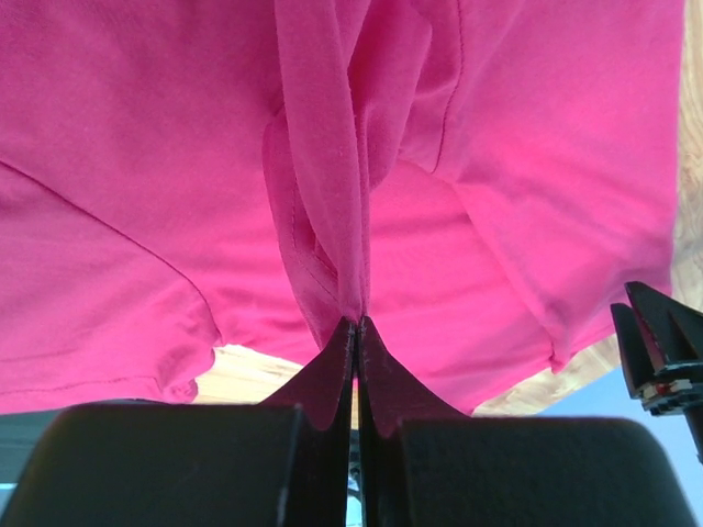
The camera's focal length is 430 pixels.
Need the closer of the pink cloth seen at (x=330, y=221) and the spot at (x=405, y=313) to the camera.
the pink cloth seen at (x=330, y=221)

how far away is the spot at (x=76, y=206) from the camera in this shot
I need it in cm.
17.1 cm

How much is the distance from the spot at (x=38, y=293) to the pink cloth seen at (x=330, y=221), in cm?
15.2 cm

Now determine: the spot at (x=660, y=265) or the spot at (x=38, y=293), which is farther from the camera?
the spot at (x=660, y=265)

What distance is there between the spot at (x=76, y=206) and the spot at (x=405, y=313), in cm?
21.8 cm

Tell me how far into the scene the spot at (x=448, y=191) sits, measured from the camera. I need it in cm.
23.8 cm

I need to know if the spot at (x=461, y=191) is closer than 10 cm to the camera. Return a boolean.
false

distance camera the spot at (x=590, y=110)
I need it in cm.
22.8 cm

